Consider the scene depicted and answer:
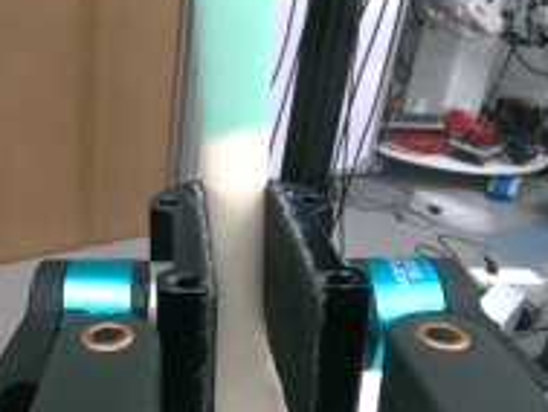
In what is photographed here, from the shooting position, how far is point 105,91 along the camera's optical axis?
1.758 meters

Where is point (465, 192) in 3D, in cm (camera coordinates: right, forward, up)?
(79.0, 283.2, 5.4)

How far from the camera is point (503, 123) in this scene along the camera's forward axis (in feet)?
10.038

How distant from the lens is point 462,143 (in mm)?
2865

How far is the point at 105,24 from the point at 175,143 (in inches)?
16.91

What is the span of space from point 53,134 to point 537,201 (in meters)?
2.068

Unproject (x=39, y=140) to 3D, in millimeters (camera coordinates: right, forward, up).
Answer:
(-655, 1684, 183)

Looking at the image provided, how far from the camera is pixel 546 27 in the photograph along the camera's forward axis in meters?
2.733

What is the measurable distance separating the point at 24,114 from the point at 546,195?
2.269 meters

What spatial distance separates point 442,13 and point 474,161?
2.053 feet

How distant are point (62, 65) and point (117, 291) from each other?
5.602 ft

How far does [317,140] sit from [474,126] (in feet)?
5.440

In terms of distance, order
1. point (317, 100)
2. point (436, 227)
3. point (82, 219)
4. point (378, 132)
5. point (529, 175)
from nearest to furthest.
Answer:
1. point (317, 100)
2. point (82, 219)
3. point (436, 227)
4. point (378, 132)
5. point (529, 175)

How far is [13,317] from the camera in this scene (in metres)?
1.534

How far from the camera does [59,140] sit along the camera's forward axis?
1724 millimetres

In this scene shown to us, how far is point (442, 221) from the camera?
2.507 meters

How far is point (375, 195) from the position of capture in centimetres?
266.2

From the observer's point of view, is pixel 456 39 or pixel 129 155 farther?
pixel 456 39

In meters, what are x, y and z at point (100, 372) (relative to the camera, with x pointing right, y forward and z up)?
(-0.017, 0.060, -0.016)

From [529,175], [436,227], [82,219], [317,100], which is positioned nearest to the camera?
[317,100]

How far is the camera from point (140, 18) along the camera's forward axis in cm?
174.3

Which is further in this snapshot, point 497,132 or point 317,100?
point 497,132

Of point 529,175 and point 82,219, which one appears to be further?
point 529,175
